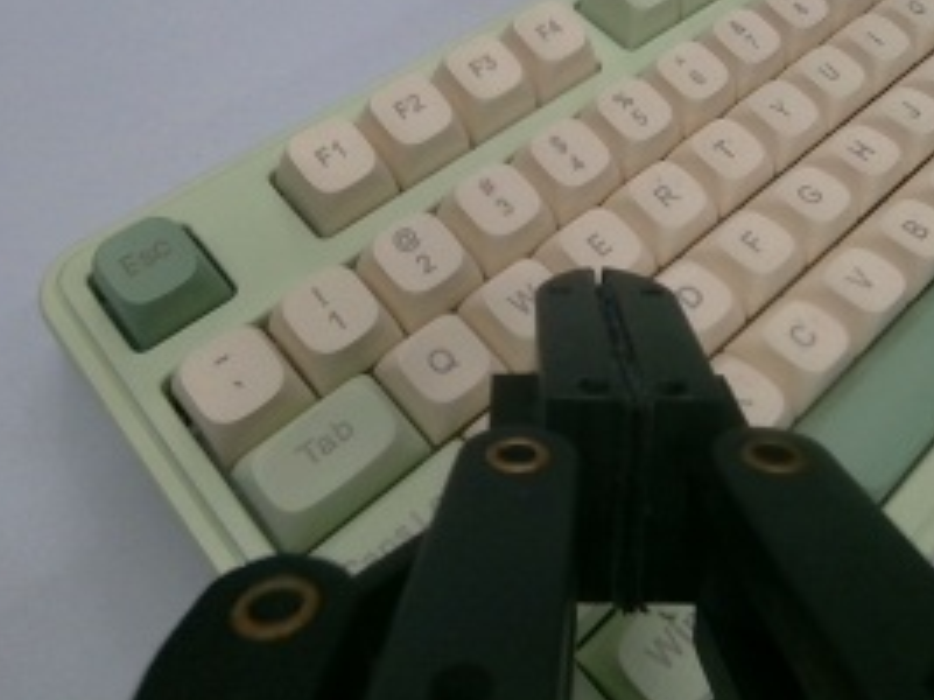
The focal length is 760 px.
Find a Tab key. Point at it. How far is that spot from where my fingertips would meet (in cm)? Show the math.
Where the fingertips would meet: pixel (582, 341), depth ≈ 11.4 cm
Tab key: pixel (320, 449), depth ≈ 12.0 cm
Ahead = object depth - fingertip depth = 12.0 - 11.4 = 0.6 cm
Right of the fingertips ≈ -4.1 cm
Down from the fingertips ≈ 1.8 cm
Straight-line distance = √(ahead² + right² + down²) = √(0.6² + (-4.1)² + 1.8²) = 4.5 cm
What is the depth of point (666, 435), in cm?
7.5
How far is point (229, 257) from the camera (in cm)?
14.2
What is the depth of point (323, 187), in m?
0.142
